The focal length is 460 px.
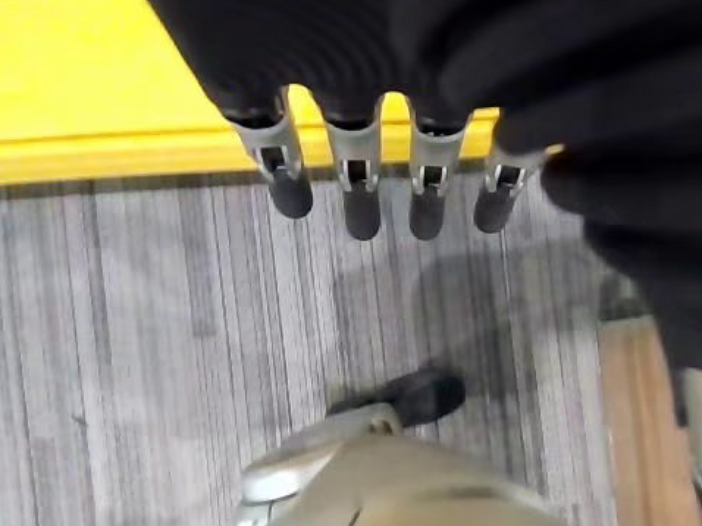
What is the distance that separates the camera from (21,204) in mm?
665

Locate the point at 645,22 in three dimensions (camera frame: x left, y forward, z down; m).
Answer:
(-0.029, 0.046, -0.024)

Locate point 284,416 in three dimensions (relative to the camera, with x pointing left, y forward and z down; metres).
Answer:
(0.089, 0.607, 0.206)

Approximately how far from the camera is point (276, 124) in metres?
0.13

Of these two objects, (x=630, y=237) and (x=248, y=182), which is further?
(x=248, y=182)

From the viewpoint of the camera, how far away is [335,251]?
0.63 meters

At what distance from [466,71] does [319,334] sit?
56.8 cm

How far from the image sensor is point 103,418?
624 millimetres

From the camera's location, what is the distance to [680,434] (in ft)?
1.62

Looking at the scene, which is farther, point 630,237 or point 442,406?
point 442,406

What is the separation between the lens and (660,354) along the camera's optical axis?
0.54 meters

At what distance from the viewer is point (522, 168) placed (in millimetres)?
124

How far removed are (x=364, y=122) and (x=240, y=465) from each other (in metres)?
0.58

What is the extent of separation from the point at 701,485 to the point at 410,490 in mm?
131

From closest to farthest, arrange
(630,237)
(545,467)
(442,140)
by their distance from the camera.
1. (630,237)
2. (442,140)
3. (545,467)

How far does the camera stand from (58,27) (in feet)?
1.35

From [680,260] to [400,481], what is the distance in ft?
0.58

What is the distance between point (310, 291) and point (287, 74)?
543 millimetres

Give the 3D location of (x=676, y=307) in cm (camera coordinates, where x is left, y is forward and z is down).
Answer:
(-4.9, 6.4, 0.7)

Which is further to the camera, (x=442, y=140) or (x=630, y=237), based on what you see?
(x=442, y=140)

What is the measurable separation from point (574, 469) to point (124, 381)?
24.23 inches

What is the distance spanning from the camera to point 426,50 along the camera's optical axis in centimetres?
7.1

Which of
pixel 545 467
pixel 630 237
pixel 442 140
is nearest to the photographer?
pixel 630 237
